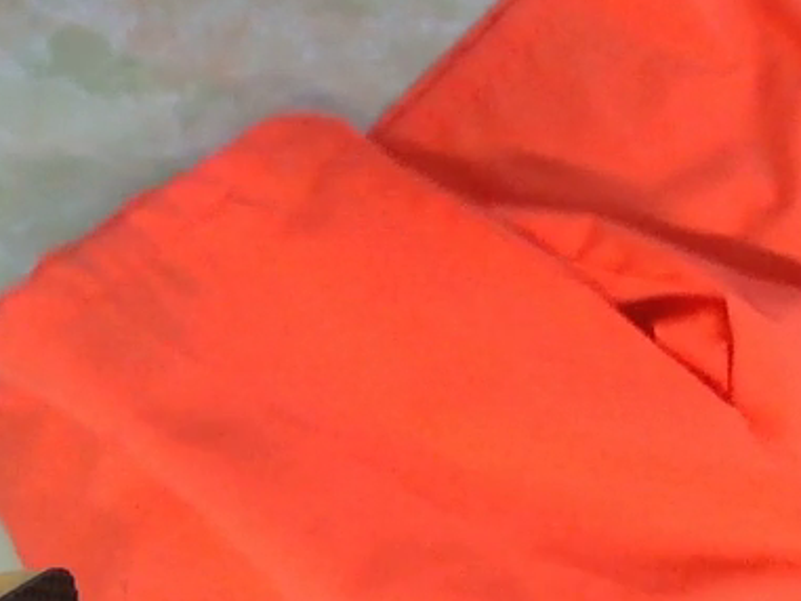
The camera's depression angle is 73 degrees.
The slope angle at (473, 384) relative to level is 11 degrees.
